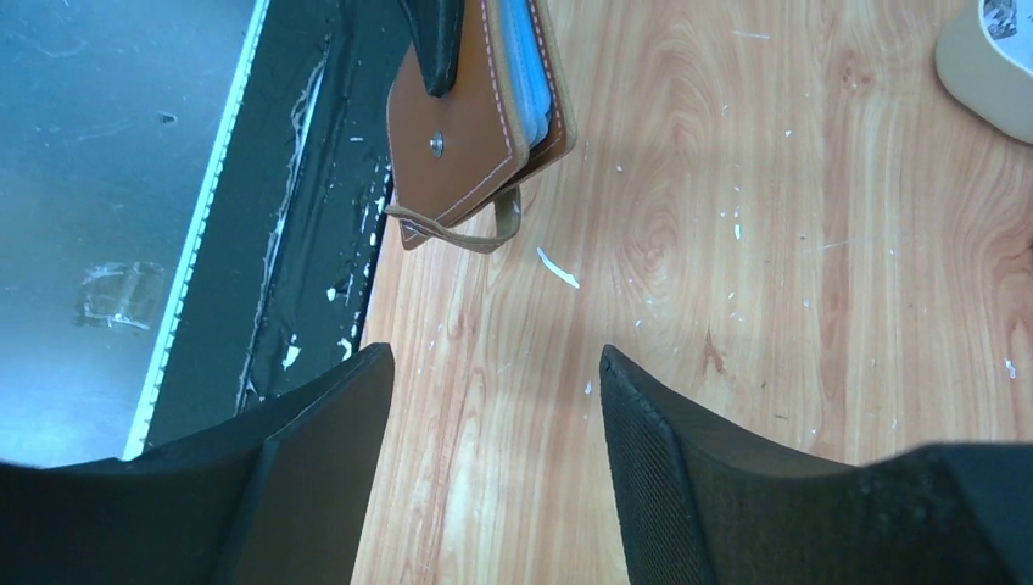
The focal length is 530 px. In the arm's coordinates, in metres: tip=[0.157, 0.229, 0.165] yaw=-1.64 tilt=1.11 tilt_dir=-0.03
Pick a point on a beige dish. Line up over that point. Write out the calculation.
Beige dish: at (984, 78)
Where the gripper would land: (522, 389)
Offset right in the image ~ 0.252 m
Offset up in the image ~ 0.163 m
Image right, in the arm's axes = (cos(yaw), sin(yaw)) = (cos(-1.64), sin(-1.64)) = (-0.069, -0.998)
Image up, in the arm's axes = (-sin(yaw), cos(yaw)) = (0.998, -0.069)
Move = offset right * image right + offset up * image up = 0.252 * (-0.069, -0.998) + 0.163 * (0.998, -0.069) = (0.145, -0.263) m
Goal = tip + move = (0.157, 0.229) + (0.145, -0.263) = (0.302, -0.034) m
Distance to move = sqrt(0.145**2 + (-0.263)**2) = 0.300 m
Lined up before the move (within 0.02 m)? 0.300 >= 0.02, so no
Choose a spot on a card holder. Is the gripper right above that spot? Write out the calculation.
Card holder: at (479, 137)
Where the gripper would land: (522, 389)
Offset right in the image ~ -0.002 m
Offset up in the image ~ 0.056 m
Image right, in the arm's axes = (cos(yaw), sin(yaw)) = (cos(-1.64), sin(-1.64)) = (-0.069, -0.998)
Image up, in the arm's axes = (-sin(yaw), cos(yaw)) = (0.998, -0.069)
Move = offset right * image right + offset up * image up = -0.002 * (-0.069, -0.998) + 0.056 * (0.998, -0.069) = (0.056, -0.002) m
Goal = tip + move = (0.157, 0.229) + (0.056, -0.002) = (0.213, 0.227) m
Distance to move = sqrt(0.056**2 + (-0.002)**2) = 0.056 m
Lined up (within 0.02 m)? 0.056 >= 0.02, so no
